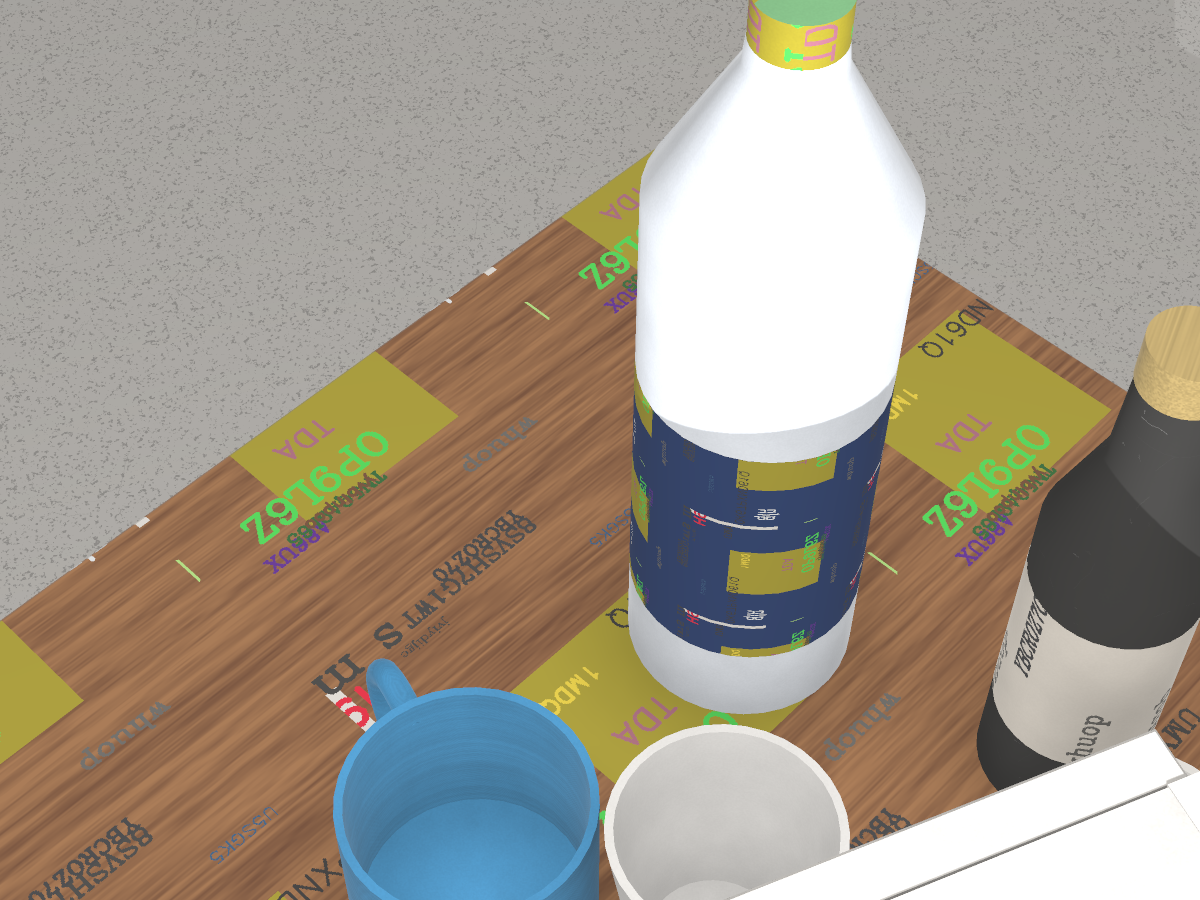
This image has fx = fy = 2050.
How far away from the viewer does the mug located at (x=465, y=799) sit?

0.758 metres

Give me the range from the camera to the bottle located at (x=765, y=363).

0.628 metres

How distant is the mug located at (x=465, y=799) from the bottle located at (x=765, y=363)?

0.226 metres

